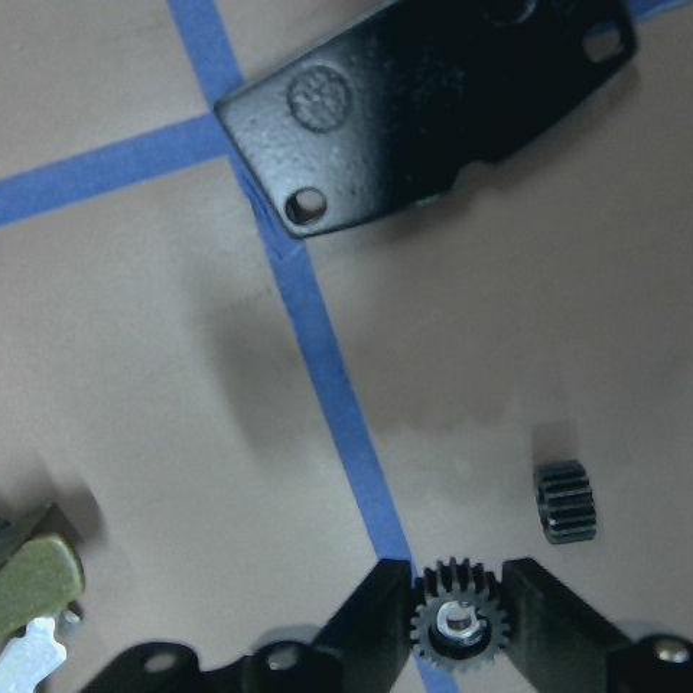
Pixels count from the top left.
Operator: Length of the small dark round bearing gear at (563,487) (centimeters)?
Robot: Best guess, 2.1 cm.
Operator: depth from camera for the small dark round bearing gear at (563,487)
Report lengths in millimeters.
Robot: Somewhere near 178 mm.
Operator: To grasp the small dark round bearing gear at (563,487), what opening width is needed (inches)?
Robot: About 0.6 in, judging by the image.
